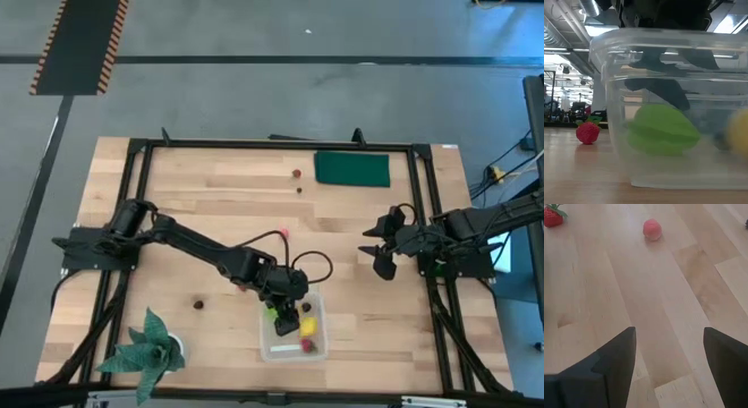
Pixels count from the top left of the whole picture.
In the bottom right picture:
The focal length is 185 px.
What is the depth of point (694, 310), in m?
0.24
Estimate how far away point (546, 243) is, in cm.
32.0
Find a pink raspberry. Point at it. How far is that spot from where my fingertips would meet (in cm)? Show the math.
Where the fingertips would meet: pixel (673, 336), depth ≈ 10.9 cm
Pink raspberry: pixel (652, 229), depth ≈ 28.4 cm
Ahead = object depth − fingertip depth = 28.4 − 10.9 = 17.5 cm
Right of the fingertips ≈ -1.5 cm
Down from the fingertips ≈ -13.6 cm
Straight-line distance = √(ahead² + right² + down²) = √(17.5² + (-1.5)² + (-13.6)²) = 22.2 cm
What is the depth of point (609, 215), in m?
0.34
